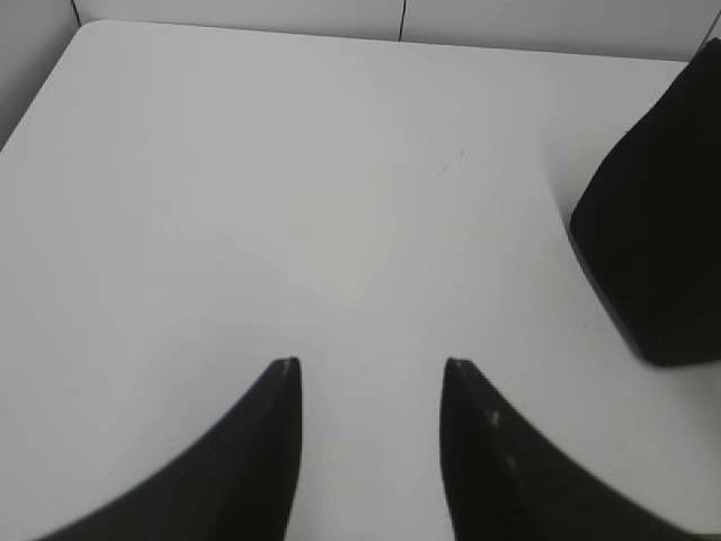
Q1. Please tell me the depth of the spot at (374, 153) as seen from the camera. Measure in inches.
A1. 21.2 inches or so.

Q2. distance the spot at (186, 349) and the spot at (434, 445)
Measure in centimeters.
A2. Looks like 17.8 centimeters.

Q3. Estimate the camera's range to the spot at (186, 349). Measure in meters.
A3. It's about 0.382 meters away.

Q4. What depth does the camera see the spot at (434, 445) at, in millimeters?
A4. Close to 349 millimeters.

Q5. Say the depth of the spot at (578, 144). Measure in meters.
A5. Estimated at 0.571 meters.

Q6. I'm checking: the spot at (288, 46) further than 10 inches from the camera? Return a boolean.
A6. true

